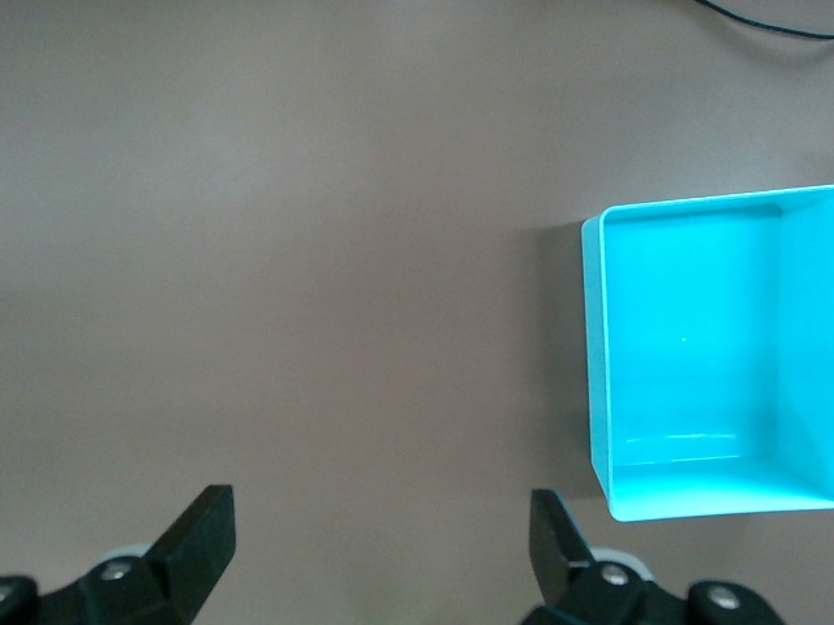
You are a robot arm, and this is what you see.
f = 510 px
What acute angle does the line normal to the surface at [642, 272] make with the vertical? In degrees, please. Roughly 0°
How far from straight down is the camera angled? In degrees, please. Roughly 9°
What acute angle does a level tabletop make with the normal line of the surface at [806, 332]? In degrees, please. Roughly 6°
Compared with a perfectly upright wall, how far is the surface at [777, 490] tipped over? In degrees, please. Roughly 3°
